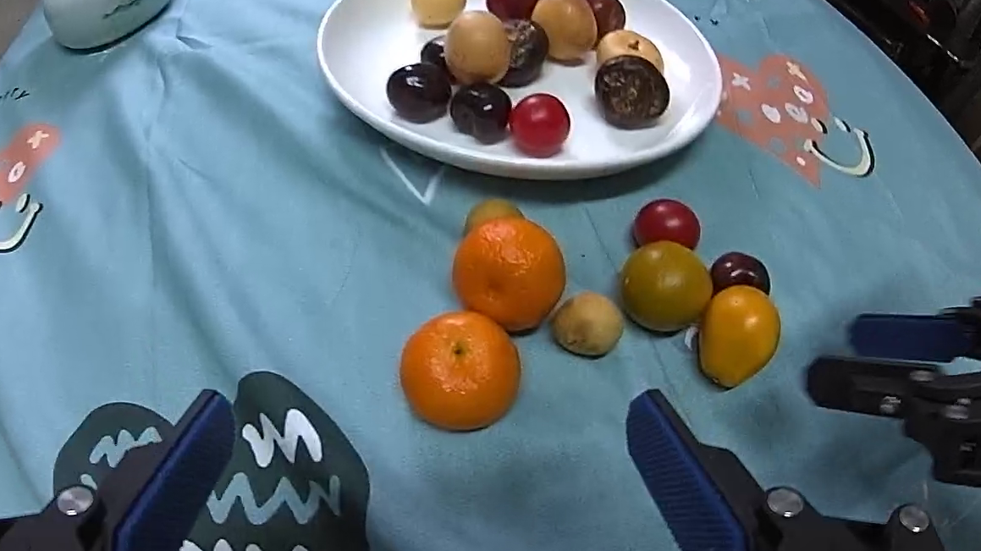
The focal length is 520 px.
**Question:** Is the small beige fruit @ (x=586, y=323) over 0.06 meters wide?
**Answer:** no

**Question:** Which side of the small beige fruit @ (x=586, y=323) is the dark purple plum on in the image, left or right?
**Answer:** right

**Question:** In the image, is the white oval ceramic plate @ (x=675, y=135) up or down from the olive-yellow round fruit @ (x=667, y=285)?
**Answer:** up

